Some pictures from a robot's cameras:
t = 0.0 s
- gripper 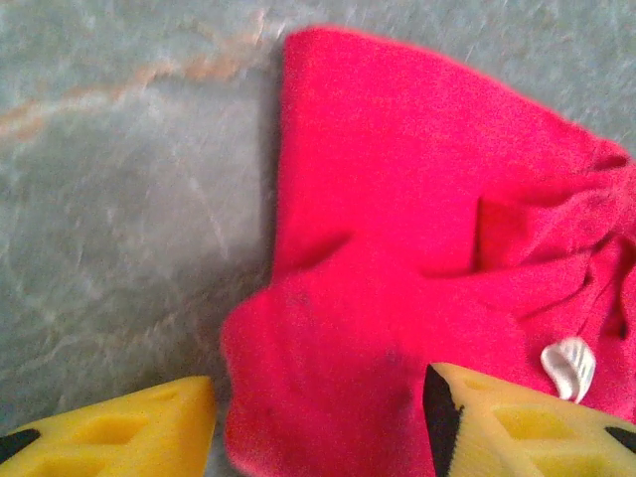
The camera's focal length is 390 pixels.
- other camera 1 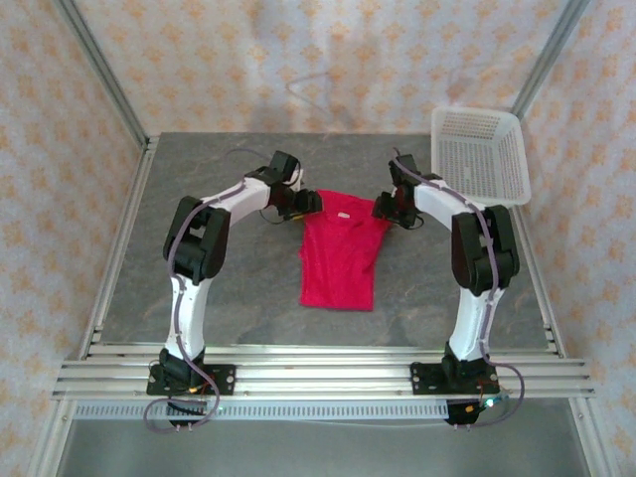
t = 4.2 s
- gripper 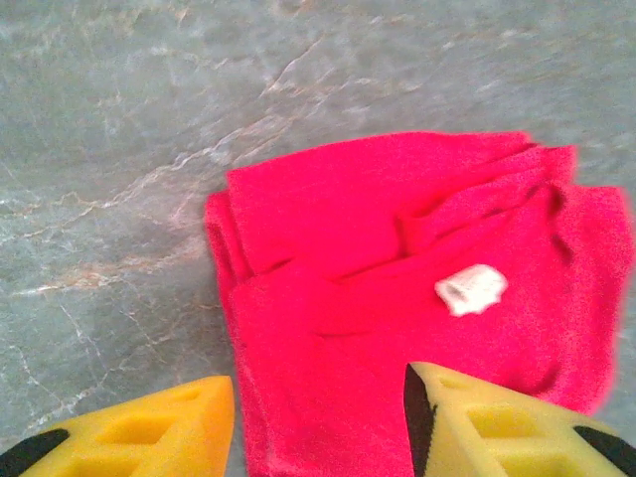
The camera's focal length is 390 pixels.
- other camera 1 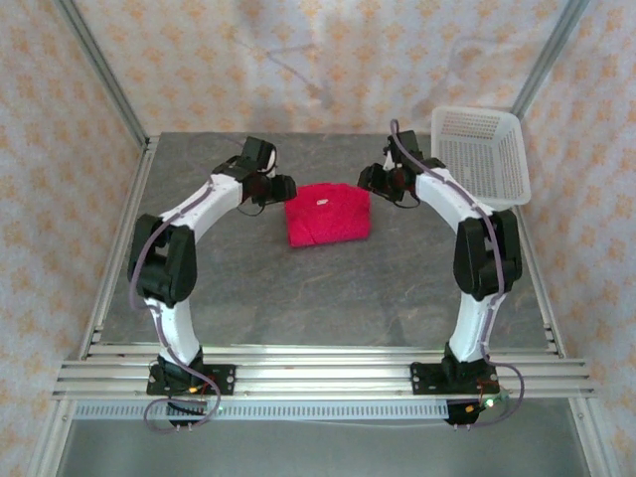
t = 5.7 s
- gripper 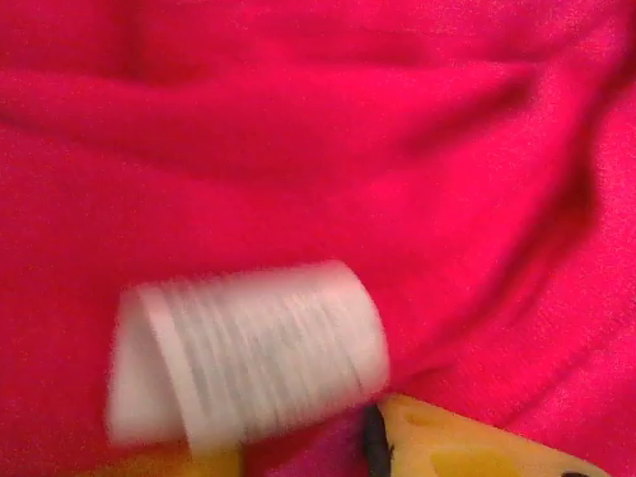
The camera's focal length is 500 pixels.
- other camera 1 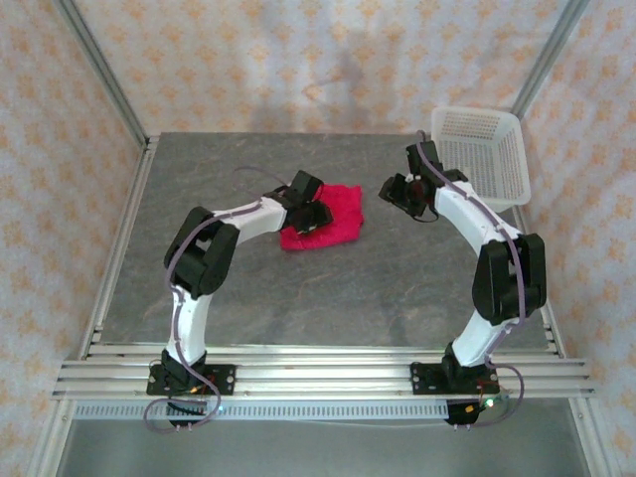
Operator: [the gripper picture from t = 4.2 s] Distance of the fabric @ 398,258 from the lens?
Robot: ~0.189 m.
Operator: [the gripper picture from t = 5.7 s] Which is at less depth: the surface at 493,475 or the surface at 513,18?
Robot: The surface at 493,475.
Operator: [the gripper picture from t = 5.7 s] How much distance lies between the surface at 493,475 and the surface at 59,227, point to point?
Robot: ~0.074 m.
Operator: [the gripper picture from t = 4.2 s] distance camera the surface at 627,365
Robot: ~0.306 m.
